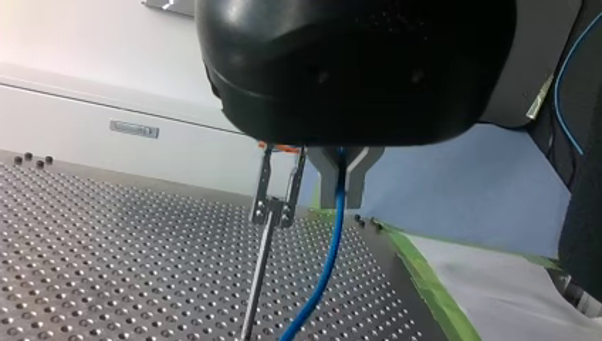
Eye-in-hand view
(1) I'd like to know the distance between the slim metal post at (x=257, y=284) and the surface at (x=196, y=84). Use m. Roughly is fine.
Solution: ~1.13 meters
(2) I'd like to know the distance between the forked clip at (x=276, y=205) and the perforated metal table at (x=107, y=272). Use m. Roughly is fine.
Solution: ~0.19 meters
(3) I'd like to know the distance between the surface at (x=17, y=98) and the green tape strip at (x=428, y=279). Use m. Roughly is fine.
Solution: ~1.06 meters
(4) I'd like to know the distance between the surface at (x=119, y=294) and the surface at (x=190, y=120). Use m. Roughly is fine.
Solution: ~0.82 meters
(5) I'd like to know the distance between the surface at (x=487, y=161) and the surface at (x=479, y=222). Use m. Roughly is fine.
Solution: ~0.23 meters
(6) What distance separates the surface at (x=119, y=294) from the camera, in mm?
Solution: ~369 millimeters
